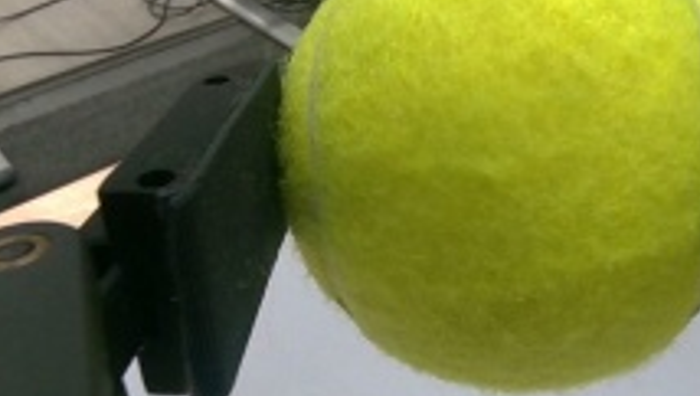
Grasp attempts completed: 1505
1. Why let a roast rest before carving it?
Resting helps the meat hold on to its juices when it's cut.
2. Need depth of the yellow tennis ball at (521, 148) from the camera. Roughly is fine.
75mm
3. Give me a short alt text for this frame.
Close-up of a fuzzy yellow-green tennis ball against a black gripper finger.
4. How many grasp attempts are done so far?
1505 grasp attempts have been completed.
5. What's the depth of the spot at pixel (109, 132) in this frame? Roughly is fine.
1645mm
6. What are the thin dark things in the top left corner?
Loose cables
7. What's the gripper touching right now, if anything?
A tennis ball
